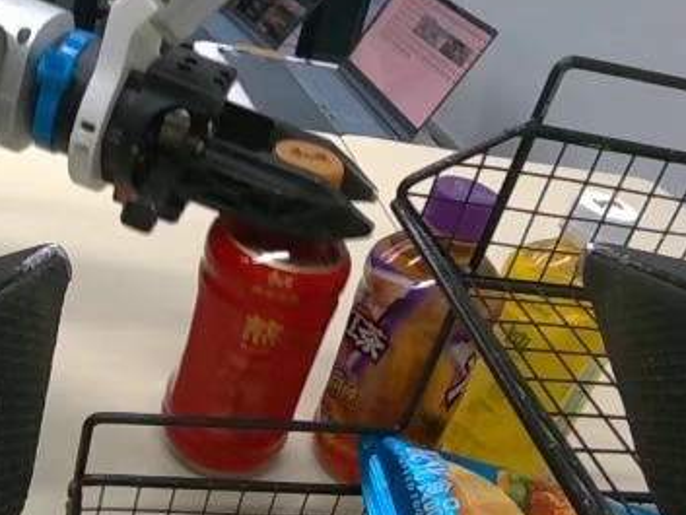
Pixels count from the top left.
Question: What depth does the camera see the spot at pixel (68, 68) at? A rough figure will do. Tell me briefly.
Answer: In this image, the depth of the spot at pixel (68, 68) is roughly 0.27 m.

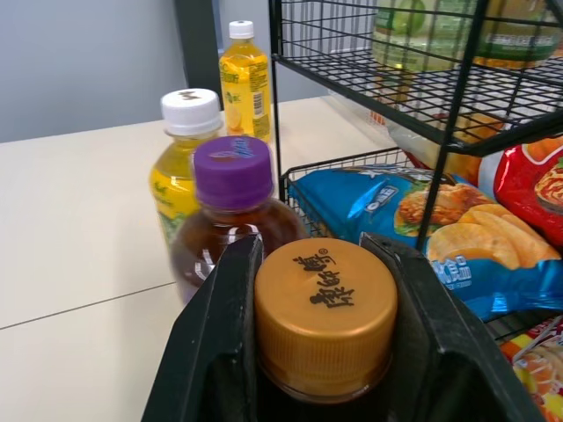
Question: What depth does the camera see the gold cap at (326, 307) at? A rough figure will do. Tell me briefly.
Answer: In this image, the depth of the gold cap at (326, 307) is roughly 0.07 m.

